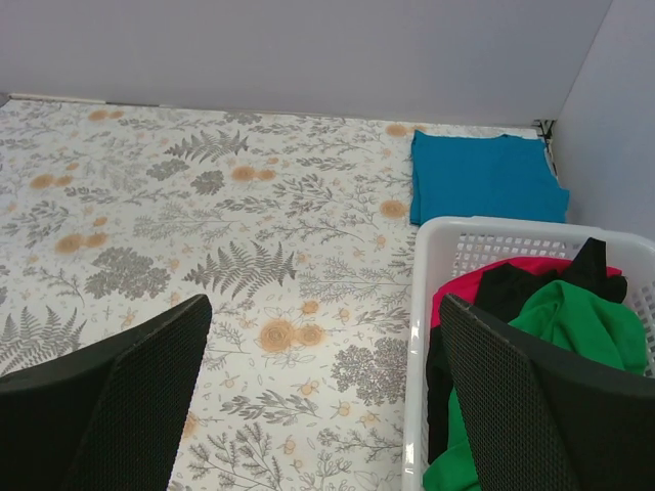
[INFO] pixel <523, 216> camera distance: 566 millimetres
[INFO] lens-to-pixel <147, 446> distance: 98 millimetres
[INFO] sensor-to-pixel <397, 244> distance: 577 millimetres
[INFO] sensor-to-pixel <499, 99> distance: 728 millimetres
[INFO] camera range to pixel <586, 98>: 629 millimetres
